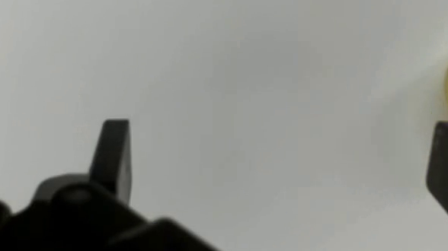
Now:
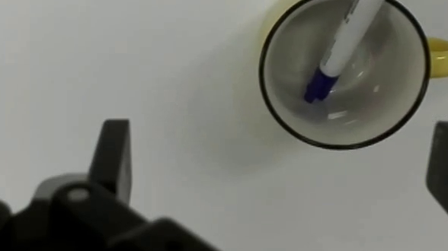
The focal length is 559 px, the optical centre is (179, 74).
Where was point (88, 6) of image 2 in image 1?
[289, 50]
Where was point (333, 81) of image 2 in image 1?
out of view
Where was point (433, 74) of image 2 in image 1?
out of view
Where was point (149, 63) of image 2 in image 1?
[342, 99]
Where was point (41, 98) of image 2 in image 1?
[239, 132]
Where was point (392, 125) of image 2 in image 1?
out of view
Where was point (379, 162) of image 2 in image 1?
out of view
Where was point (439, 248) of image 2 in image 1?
out of view
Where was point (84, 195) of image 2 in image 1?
on the gripper
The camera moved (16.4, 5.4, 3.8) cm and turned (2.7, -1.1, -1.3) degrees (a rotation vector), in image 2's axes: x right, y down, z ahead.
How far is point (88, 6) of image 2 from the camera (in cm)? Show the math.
Same point in image 1: (289, 50)
Lens distortion: small
Corrected for the turn = (289, 50) rotated by (-2.7, 1.1, 1.3) degrees = (300, 79)
Disparity in x = 300 − 88 = 212 px
Pixels from centre = 300 − 179 = 121 px
Depth = (focal length × move right − pixels from centre × move ahead) ÷ disparity = (559 × 16.4 − 121 × 3.8) ÷ 212 = (9167.6 − 459.8) ÷ 212 = 8707.8 ÷ 212 = 41.1 cm
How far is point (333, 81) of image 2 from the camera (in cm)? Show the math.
Same point in image 1: out of view, so can't triangulate
Depth by eye ≈ 36.9 cm
